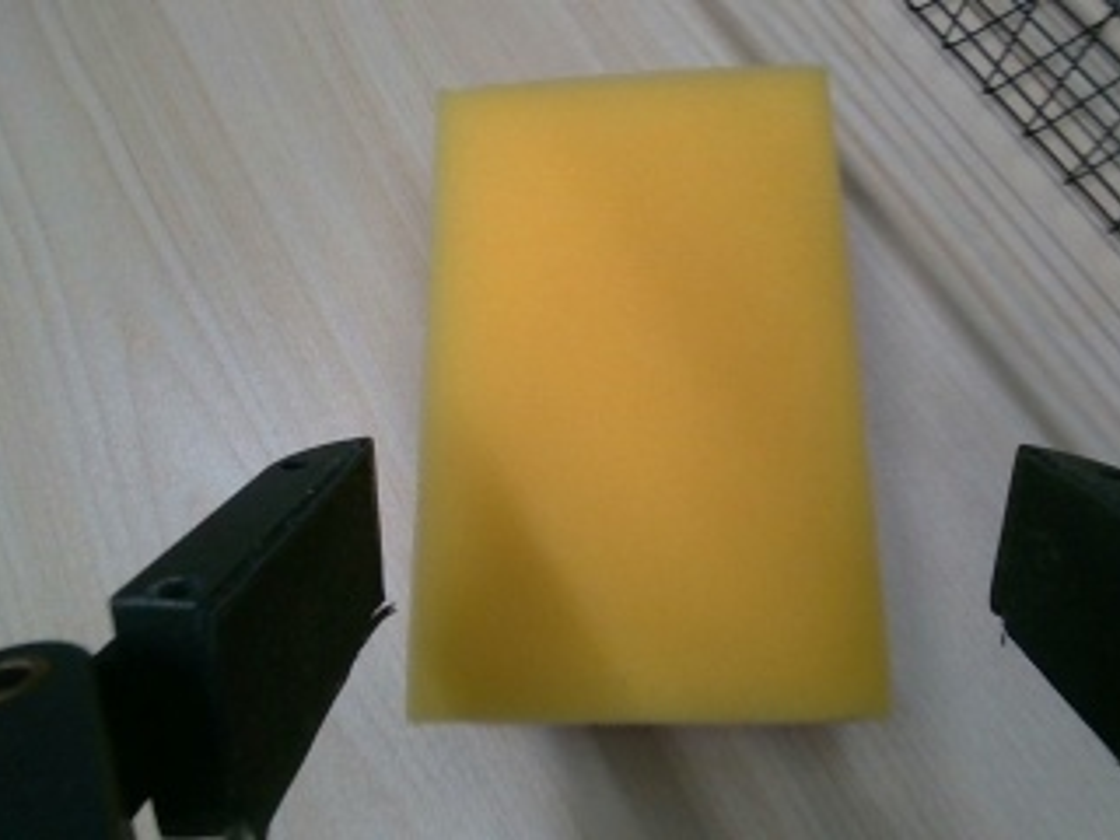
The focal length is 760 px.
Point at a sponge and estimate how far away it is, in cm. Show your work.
Position in the image: (652, 383)
Edges: (649, 75), (649, 722)
Size in pixels = 722 − 75 = 647 px
True size ≈ 10.9 cm
Depth = focal length × true size / size in pixels = 760 × 10.9 / 647 = 12.8 cm
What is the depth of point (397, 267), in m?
0.162
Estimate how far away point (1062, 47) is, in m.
0.165
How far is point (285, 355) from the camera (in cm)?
15.9
